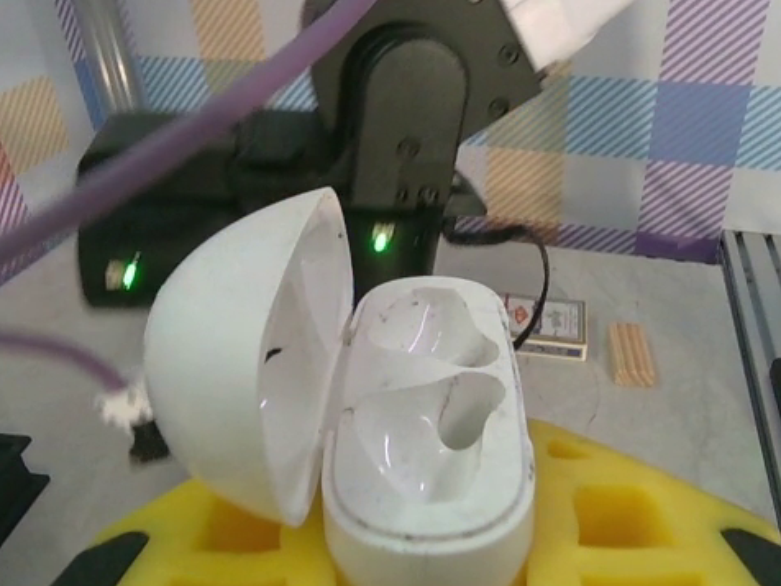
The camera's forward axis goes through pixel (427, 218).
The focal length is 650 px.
**Could you estimate the x, y, z coordinates of the lid relative to the camera? I'd like them in cm, and the axes are x right, y down, z forward.**
(-1.6, 0.9, 5.8)

